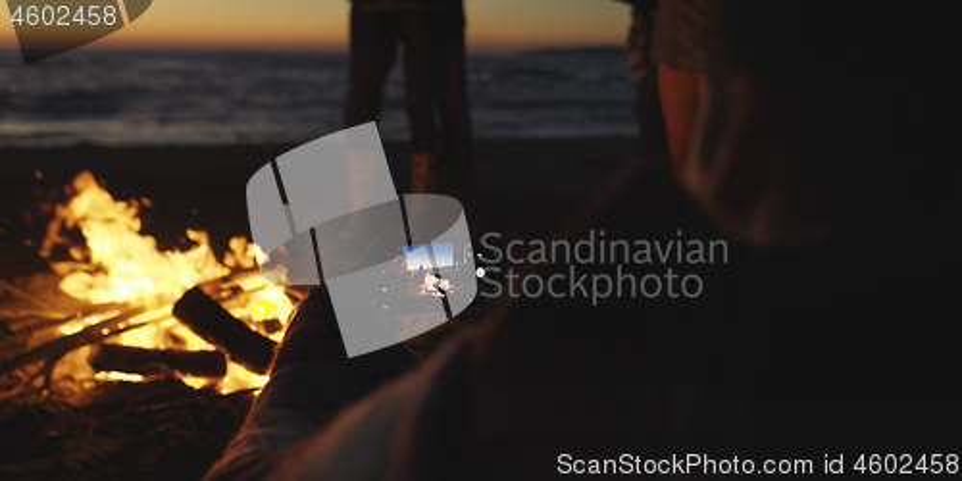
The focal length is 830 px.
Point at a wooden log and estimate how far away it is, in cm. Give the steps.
Pixel: (158, 360)
Edges: (91, 356), (226, 364)
Span in pixels = √((226 − 91)² + (364 − 356)²) = 135 px
Physical span ≈ 40.0 cm
Depth = focal length × physical span / span in pixels = 830 × 40.0 / 135 = 245.9 cm
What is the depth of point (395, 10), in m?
3.540
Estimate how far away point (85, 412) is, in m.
2.445
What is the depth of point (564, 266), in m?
1.137
